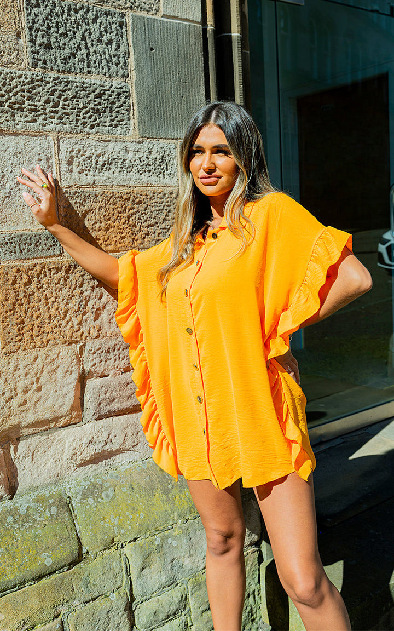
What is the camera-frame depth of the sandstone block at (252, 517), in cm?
253.7
